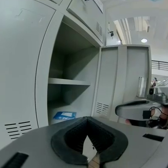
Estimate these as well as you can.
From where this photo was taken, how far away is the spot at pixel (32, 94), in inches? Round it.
5 in
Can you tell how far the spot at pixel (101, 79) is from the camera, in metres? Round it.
0.33 m
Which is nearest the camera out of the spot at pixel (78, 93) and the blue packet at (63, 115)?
The blue packet at (63, 115)
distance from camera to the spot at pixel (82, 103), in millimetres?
424 mm
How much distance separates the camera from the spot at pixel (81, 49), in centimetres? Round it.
44 cm
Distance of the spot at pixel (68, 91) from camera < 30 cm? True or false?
False
